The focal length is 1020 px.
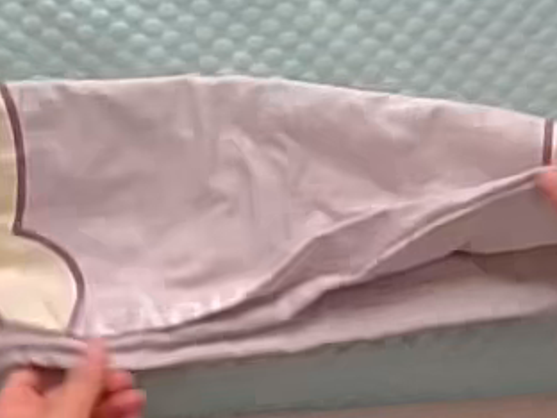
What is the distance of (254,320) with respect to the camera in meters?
0.59

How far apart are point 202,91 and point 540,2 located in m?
0.22

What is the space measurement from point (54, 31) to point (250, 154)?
142 mm

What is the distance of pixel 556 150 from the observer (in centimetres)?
61.8

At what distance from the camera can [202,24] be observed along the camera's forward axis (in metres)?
0.64

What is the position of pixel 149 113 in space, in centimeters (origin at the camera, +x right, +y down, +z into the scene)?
(-7.9, -5.8, 62.3)

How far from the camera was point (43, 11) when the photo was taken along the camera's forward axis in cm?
62.5

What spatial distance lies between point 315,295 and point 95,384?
0.436 feet

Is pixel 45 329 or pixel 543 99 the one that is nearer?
pixel 45 329

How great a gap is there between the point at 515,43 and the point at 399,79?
0.253ft

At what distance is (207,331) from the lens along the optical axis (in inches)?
23.14

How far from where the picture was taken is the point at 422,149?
2.057ft

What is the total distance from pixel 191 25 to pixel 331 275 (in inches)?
7.19

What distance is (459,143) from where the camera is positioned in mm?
625

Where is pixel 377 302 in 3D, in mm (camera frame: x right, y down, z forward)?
(58, 55, 595)

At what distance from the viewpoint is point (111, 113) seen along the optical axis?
2.036ft

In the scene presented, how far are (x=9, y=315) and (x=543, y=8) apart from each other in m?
0.38

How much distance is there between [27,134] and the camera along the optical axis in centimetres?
61.4

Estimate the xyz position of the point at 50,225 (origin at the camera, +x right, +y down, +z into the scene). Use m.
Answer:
(-0.139, 0.010, 0.625)

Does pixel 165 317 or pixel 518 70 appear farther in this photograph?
pixel 518 70
